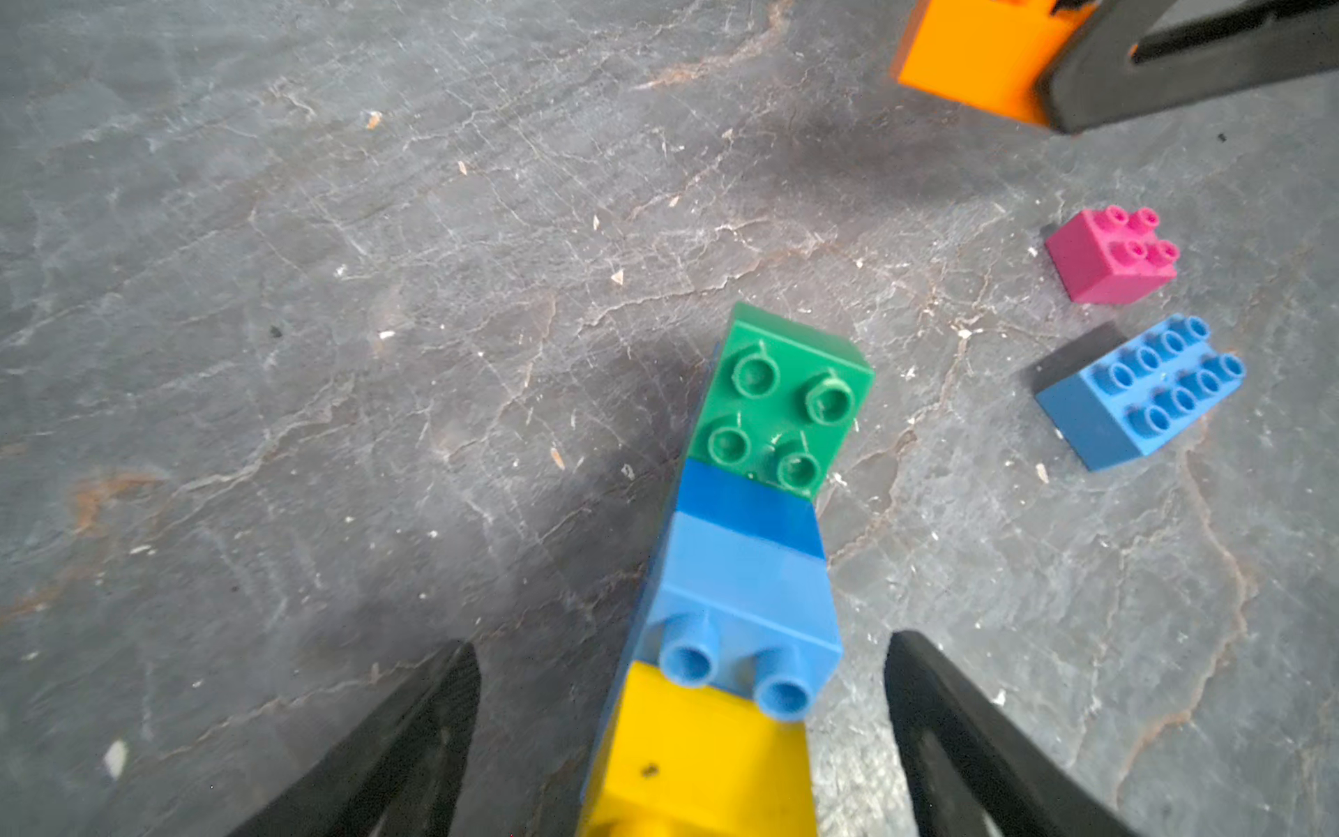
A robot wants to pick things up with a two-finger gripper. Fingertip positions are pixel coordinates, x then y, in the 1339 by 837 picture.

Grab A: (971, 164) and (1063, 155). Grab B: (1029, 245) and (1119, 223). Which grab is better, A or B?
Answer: B

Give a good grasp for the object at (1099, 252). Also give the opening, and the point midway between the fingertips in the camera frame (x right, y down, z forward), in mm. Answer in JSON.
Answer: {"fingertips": [[1027, 262], [1176, 294]], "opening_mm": 72, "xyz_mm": [184, -51, 200]}

